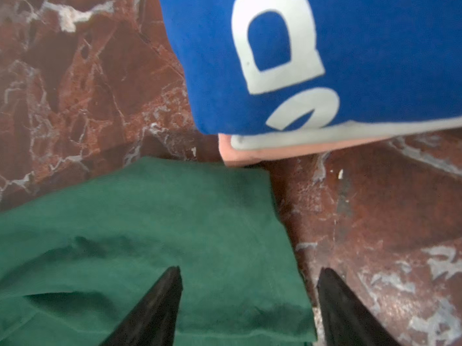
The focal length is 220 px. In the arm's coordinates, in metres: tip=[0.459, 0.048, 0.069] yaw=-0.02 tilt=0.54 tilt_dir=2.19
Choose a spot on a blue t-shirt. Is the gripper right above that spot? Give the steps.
Blue t-shirt: pixel (316, 40)
Going straight down, the gripper lands at: (270, 233)
Offset right in the image: about 0.028 m
Offset up in the image: about 0.080 m
Image right, in the arm's axes = (cos(yaw), sin(yaw)) = (cos(-0.02), sin(-0.02)) = (1.000, -0.020)
Image up, in the arm's axes = (-sin(yaw), cos(yaw)) = (0.020, 1.000)
Move = offset right * image right + offset up * image up = 0.028 * (1.000, -0.020) + 0.080 * (0.020, 1.000) = (0.030, 0.079) m
Target = tip + move = (0.459, 0.048) + (0.030, 0.079) = (0.489, 0.127) m
Distance to move = sqrt(0.030^2 + 0.079^2) = 0.085 m
Lined up (within 0.02 m)? 0.085 >= 0.02, so no
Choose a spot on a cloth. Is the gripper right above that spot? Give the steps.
Cloth: pixel (49, 270)
Going straight down, the gripper lands at: (270, 233)
Offset right in the image: about -0.202 m
Offset up in the image: about -0.055 m
Image right, in the arm's axes = (cos(yaw), sin(yaw)) = (cos(-0.02), sin(-0.02)) = (1.000, -0.020)
Image up, in the arm's axes = (-sin(yaw), cos(yaw)) = (0.020, 1.000)
Move = offset right * image right + offset up * image up = -0.202 * (1.000, -0.020) + (-0.055) * (0.020, 1.000) = (-0.203, -0.051) m
Target = tip + move = (0.459, 0.048) + (-0.203, -0.051) = (0.256, -0.003) m
Distance to move = sqrt((-0.203)^2 + (-0.051)^2) = 0.209 m
Lined up (within 0.02 m)? 0.209 >= 0.02, so no
